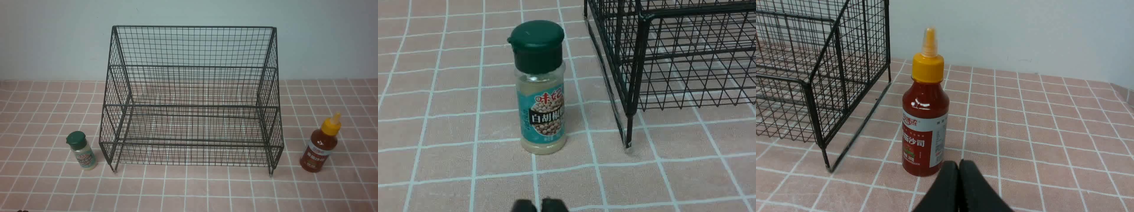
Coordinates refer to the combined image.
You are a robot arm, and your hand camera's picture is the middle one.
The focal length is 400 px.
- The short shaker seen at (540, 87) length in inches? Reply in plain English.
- End to end, the short shaker seen at (540, 87) spans about 4.2 inches.
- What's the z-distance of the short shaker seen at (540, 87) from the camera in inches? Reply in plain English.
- Looking through the camera, the short shaker seen at (540, 87) is about 11.1 inches away.
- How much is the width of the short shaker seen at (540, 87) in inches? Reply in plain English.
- The width of the short shaker seen at (540, 87) is 1.4 inches.
